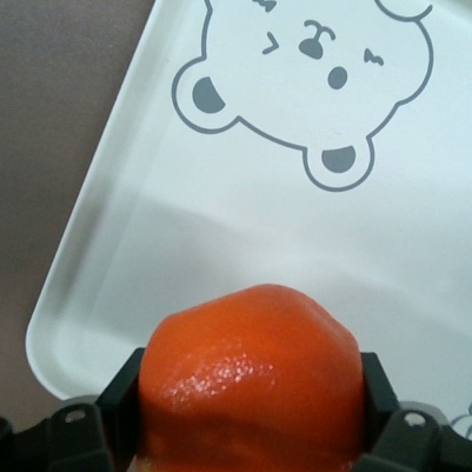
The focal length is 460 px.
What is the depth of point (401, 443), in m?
0.102
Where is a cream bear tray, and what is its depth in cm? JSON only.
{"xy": [343, 128], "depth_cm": 22.4}
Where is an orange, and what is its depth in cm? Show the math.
Pixel: (251, 390)
Endpoints: (139, 387), (363, 387)
Span in the image = 363 - 139 = 224 px
Actual span ≈ 6.5 cm
Distance = focal length * actual span / span in the image = 460 * 6.5 / 224 = 13.3 cm
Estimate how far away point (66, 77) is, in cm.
21.5
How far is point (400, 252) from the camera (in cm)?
23.7
